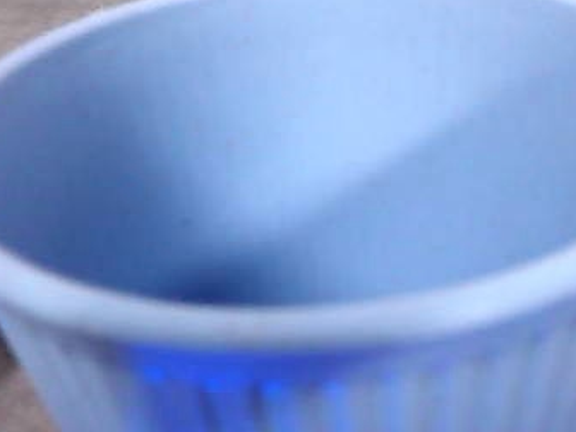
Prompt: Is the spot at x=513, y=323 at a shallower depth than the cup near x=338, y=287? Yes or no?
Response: Yes.

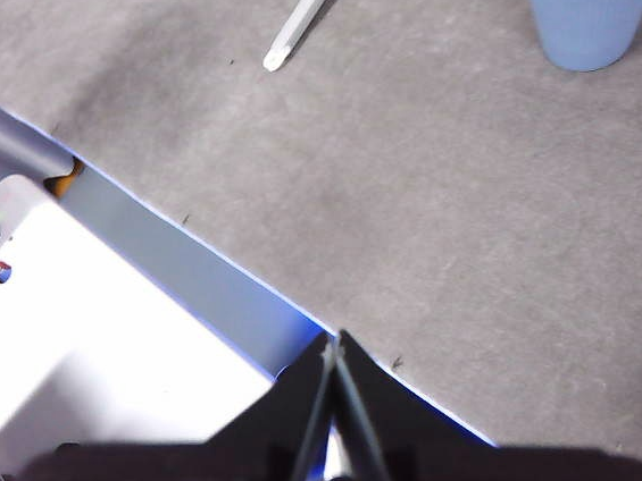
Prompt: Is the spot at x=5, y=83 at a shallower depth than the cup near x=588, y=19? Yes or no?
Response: No.

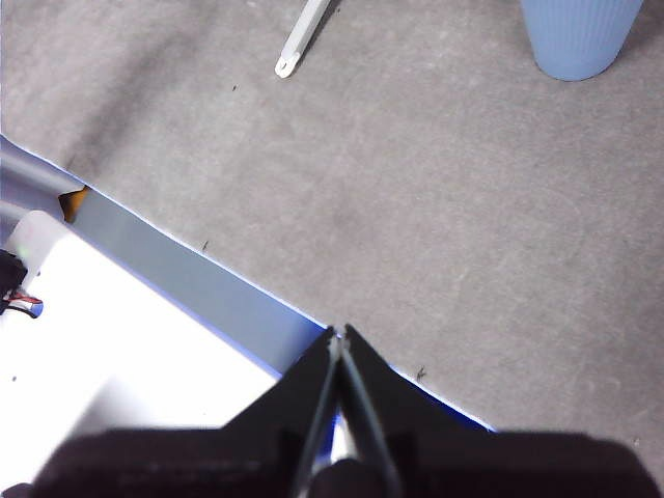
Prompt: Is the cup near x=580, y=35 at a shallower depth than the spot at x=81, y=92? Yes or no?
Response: Yes.

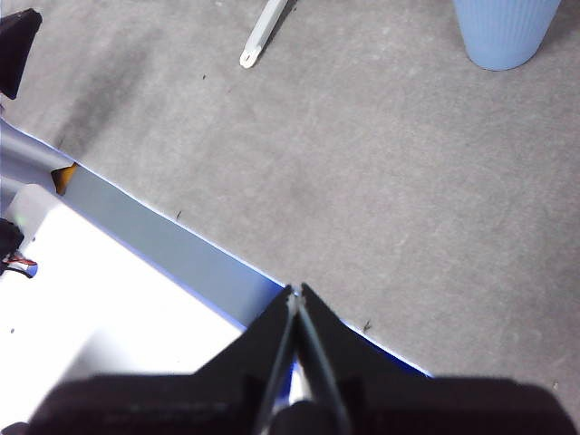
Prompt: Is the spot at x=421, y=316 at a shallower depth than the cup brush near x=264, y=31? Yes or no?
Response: Yes.

